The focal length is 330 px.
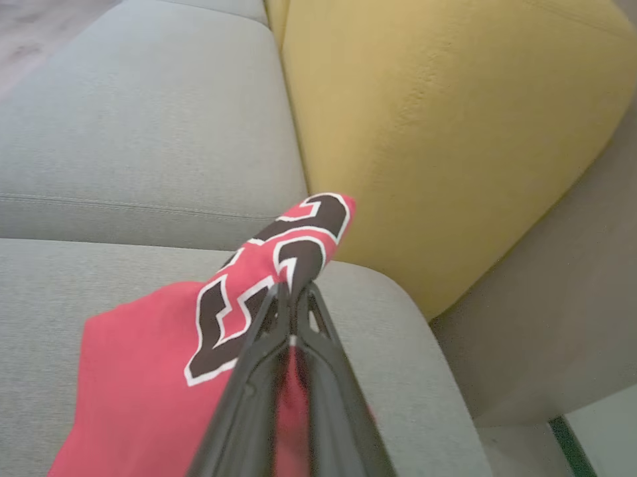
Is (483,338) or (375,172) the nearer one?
(375,172)

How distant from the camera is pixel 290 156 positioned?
0.629 meters

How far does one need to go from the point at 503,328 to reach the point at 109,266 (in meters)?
0.564

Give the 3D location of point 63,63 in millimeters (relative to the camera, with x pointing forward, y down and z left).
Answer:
(660, -374, 541)

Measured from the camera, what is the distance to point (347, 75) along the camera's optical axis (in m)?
0.481

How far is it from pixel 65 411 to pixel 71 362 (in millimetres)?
40

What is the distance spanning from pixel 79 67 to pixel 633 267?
37.97 inches

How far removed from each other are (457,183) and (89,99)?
61.8cm

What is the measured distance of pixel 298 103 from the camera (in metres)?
0.779

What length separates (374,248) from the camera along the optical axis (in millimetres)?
493

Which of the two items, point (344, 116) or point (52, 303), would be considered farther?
point (344, 116)

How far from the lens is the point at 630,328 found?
379 millimetres

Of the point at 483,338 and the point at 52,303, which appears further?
the point at 483,338

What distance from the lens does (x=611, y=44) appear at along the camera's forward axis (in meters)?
0.368

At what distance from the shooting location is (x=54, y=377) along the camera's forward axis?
21.7cm

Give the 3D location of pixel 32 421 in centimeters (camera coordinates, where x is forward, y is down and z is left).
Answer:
(19.3, 12.5, 19.6)

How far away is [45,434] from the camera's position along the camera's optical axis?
0.189 meters

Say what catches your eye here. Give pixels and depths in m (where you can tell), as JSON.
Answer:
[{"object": "red jersey", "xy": [148, 370]}, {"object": "yellow backrest", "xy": [428, 119], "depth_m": 0.372}]
